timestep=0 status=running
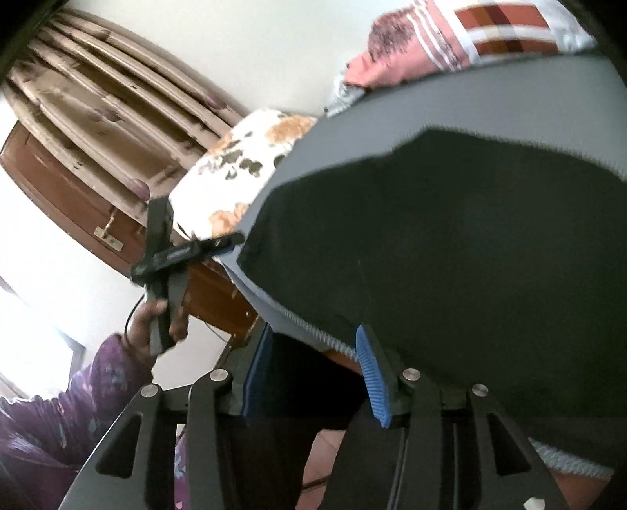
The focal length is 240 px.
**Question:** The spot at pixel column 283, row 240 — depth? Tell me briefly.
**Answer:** Approximately 313 millimeters.

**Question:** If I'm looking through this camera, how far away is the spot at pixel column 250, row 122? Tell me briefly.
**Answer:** The depth is 810 millimeters.

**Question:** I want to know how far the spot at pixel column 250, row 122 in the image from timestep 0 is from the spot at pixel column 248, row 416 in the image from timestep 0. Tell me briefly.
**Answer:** 990 millimeters or so.

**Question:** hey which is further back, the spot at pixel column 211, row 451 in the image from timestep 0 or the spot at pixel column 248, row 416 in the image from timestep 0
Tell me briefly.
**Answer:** Probably the spot at pixel column 248, row 416 in the image from timestep 0.

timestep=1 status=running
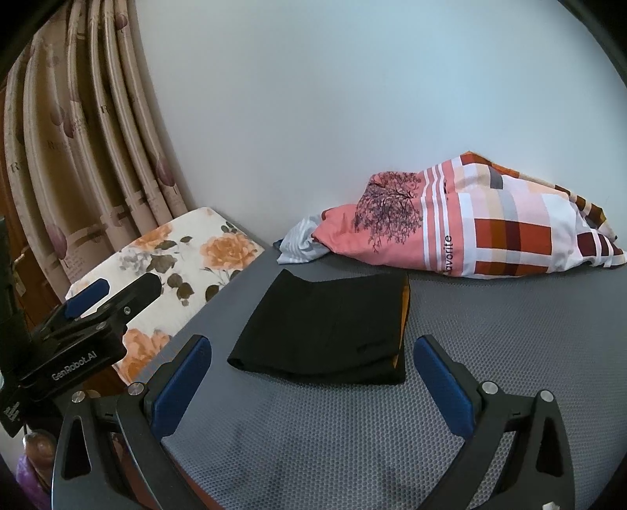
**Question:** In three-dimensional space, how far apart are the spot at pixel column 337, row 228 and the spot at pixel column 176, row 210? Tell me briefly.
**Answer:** approx 742 millimeters

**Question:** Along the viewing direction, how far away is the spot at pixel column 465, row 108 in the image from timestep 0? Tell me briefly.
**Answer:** It's about 216 millimeters away.

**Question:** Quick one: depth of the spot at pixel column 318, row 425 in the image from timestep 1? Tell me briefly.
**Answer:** Estimated at 260 millimeters.

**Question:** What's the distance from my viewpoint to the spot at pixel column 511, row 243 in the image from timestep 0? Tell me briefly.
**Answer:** Around 111 millimeters.

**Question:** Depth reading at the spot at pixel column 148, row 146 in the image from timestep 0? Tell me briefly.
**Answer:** Roughly 837 millimeters.

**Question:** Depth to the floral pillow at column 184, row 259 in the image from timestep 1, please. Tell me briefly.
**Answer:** About 645 millimeters.

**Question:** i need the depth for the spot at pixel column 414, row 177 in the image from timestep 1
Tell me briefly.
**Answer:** 501 millimeters.

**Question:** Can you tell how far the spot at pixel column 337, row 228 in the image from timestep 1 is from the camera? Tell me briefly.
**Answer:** About 555 millimeters from the camera.

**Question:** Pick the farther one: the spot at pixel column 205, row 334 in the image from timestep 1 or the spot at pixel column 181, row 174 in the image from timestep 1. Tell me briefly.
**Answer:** The spot at pixel column 181, row 174 in the image from timestep 1 sits farther back.

